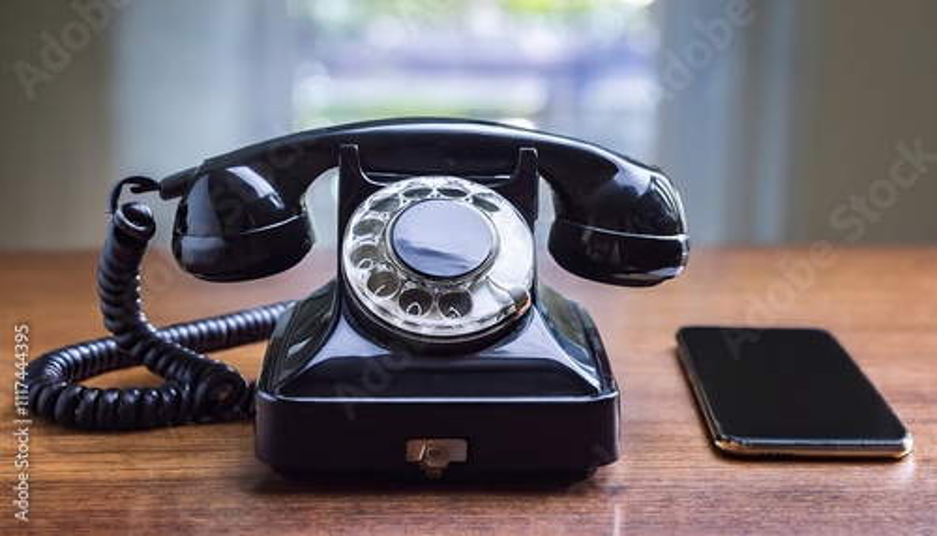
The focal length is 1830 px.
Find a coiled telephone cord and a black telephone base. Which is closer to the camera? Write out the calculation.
Coiled telephone cord: at (145, 349), depth ≈ 83.2 cm
Black telephone base: at (435, 400), depth ≈ 70.7 cm
Comparison: 70.7 < 83.2
Answer: black telephone base
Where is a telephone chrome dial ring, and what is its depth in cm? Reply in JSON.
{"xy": [439, 257], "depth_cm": 73.7}
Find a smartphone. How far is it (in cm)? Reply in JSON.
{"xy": [788, 394], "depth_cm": 80.5}
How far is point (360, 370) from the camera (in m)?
0.716
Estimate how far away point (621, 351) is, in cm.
91.1
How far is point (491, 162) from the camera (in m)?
0.776
